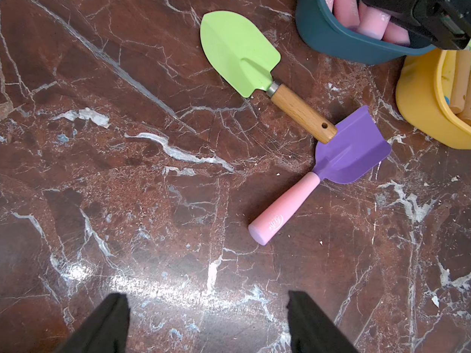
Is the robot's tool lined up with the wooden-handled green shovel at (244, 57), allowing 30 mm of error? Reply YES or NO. NO.
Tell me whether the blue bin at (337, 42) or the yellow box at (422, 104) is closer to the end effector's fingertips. The blue bin.
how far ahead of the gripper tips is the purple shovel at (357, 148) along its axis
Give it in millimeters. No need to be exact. 226 mm.
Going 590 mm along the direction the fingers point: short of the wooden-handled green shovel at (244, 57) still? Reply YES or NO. NO.
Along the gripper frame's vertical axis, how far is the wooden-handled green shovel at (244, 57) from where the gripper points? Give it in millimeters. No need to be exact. Up: 57 mm.
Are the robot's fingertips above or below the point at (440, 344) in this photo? Above.
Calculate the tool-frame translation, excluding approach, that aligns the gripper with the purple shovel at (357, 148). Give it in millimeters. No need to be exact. Right: 188 mm, down: 40 mm.
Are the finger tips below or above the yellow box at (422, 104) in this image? Below.
